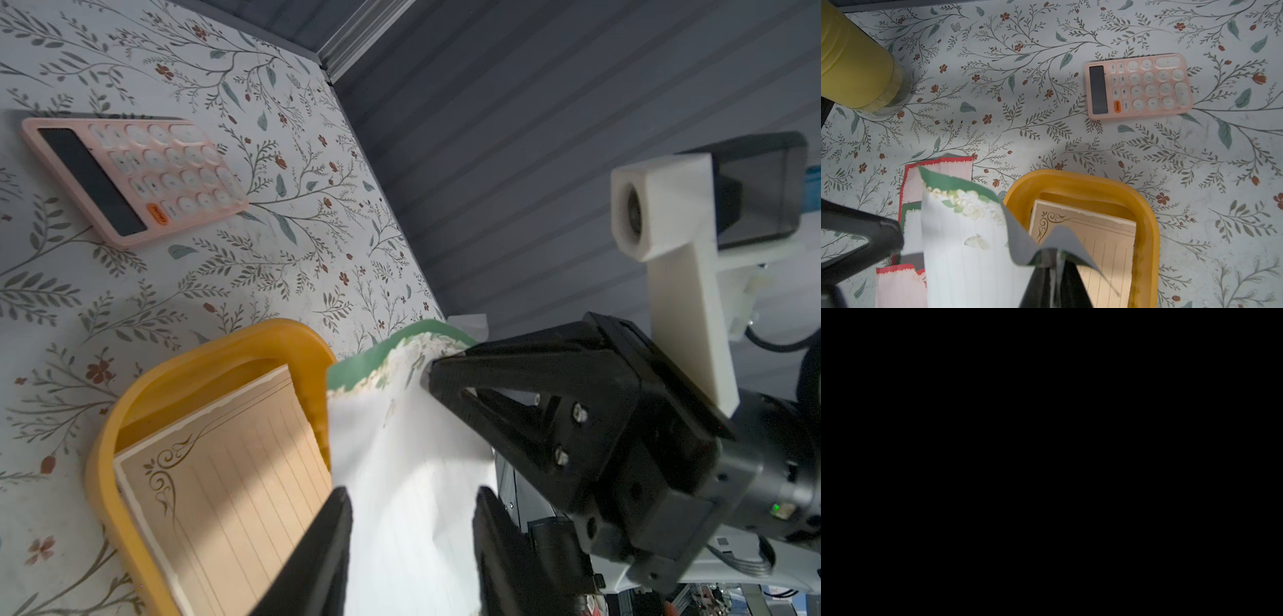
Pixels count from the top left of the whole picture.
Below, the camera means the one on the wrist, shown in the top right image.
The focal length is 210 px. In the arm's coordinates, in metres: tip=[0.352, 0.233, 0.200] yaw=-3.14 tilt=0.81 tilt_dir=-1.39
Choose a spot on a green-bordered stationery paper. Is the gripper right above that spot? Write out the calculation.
Green-bordered stationery paper: at (967, 263)
Going straight down, the gripper lands at: (1059, 274)
Error right in the image ≈ -0.054 m
Error up in the image ≈ 0.002 m
Image right, in the arm's axes = (cos(yaw), sin(yaw)) = (cos(-3.14), sin(-3.14)) = (-1.000, -0.002)
Image up, in the arm's axes = (-sin(yaw), cos(yaw)) = (0.002, -1.000)
Move = error right · image right + error up · image up = -0.054 · (-1.000, -0.002) + 0.002 · (0.002, -1.000) = (0.054, -0.002) m
New position = tip + move = (0.352, 0.233) + (0.054, -0.002) = (0.406, 0.231) m
Length of the move = √(0.054² + (-0.002)²) = 0.054 m
Lined up (within 0.02 m)? 0.054 ≥ 0.02, so no
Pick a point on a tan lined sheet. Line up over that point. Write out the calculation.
Tan lined sheet: at (1105, 245)
Going straight down, the gripper lands at: (1059, 274)
Error right in the image ≈ 0.024 m
Error up in the image ≈ 0.003 m
Image right, in the arm's axes = (cos(yaw), sin(yaw)) = (cos(-3.14), sin(-3.14)) = (-1.000, -0.002)
Image up, in the arm's axes = (-sin(yaw), cos(yaw)) = (0.002, -1.000)
Move = error right · image right + error up · image up = 0.024 · (-1.000, -0.002) + 0.003 · (0.002, -1.000) = (-0.024, -0.003) m
New position = tip + move = (0.352, 0.233) + (-0.024, -0.003) = (0.328, 0.230) m
Length of the move = √((-0.024)² + (-0.003)²) = 0.024 m
Already lined up (within 0.02 m)? 0.024 ≥ 0.02, so no
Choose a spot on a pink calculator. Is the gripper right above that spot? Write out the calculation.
Pink calculator: at (1140, 85)
Going straight down, the gripper lands at: (1059, 274)
Error right in the image ≈ 0.085 m
Error up in the image ≈ 0.204 m
Image right, in the arm's axes = (cos(yaw), sin(yaw)) = (cos(-3.14), sin(-3.14)) = (-1.000, -0.002)
Image up, in the arm's axes = (-sin(yaw), cos(yaw)) = (0.002, -1.000)
Move = error right · image right + error up · image up = 0.085 · (-1.000, -0.002) + 0.204 · (0.002, -1.000) = (-0.085, -0.204) m
New position = tip + move = (0.352, 0.233) + (-0.085, -0.204) = (0.267, 0.029) m
Length of the move = √((-0.085)² + (-0.204)²) = 0.221 m
Lined up (within 0.02 m)? 0.221 ≥ 0.02, so no
